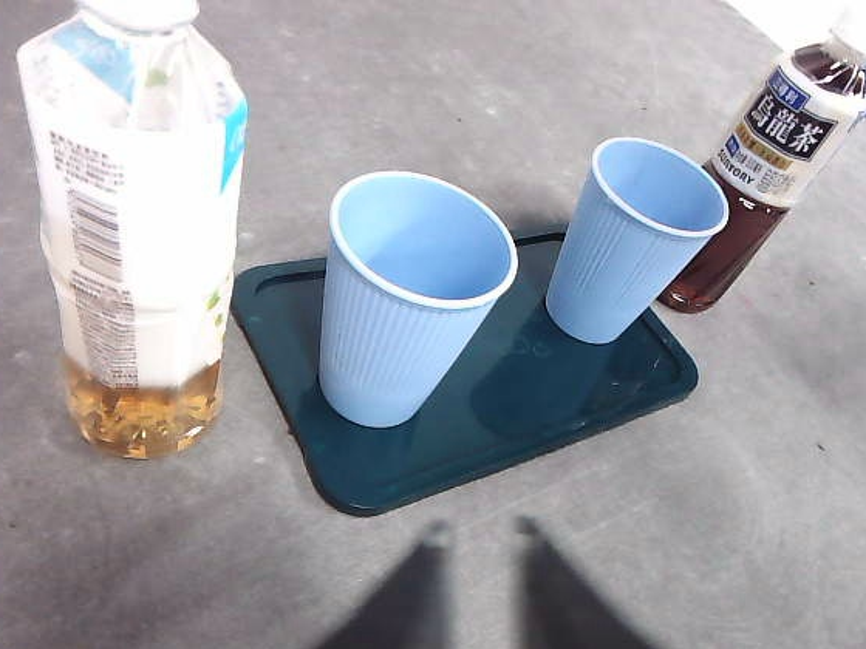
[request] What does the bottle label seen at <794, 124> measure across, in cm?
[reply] 5.8 cm.
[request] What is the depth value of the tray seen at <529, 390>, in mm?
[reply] 423 mm.
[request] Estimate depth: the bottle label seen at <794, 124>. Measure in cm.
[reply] 41.1 cm.
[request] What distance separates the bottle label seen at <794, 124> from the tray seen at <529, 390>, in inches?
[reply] 8.6 in.
